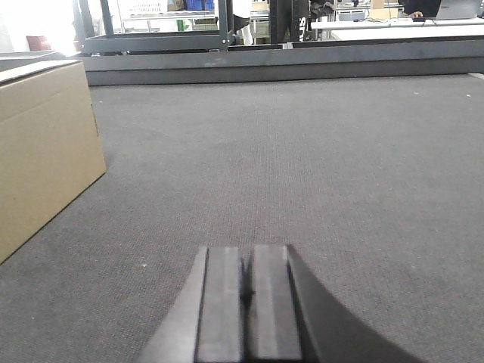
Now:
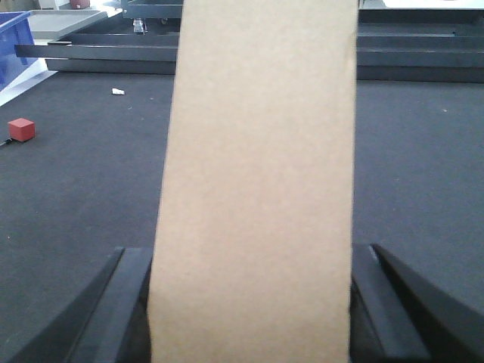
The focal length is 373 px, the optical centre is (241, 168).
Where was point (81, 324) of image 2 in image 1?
on the gripper
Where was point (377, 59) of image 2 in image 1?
[341, 55]
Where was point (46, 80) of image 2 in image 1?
out of view
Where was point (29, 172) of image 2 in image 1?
out of view
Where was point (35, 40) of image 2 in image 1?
out of view
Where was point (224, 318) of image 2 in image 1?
out of view
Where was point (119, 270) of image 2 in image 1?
on the gripper
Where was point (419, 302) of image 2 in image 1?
on the gripper
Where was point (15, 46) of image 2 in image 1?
out of view
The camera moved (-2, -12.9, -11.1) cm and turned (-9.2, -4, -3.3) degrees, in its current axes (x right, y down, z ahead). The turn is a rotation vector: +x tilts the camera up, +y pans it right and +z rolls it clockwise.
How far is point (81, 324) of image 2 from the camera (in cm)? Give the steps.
Match in image 1: it moves with the camera, so can't triangulate
Depth by eye ≈ 7.6 cm
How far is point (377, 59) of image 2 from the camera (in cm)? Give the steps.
Match in image 1: (341, 55)
Lens distortion: small
Without the rotation = (341, 55) rotated by (9.2, 4, 3.3) degrees = (386, -10)
Parallax in y = -10 - 59 = -69 px
Pixels from centre = -10 - 168 = -178 px
Depth = (focal length × move down - pixels from centre × move ahead) / parallax = (373 × (-12.9) - (-178) × (-11.1)) / (-69) = (-4811.7 - 1975.8) / (-69) = -6787.5 / (-69) = 98.4 cm
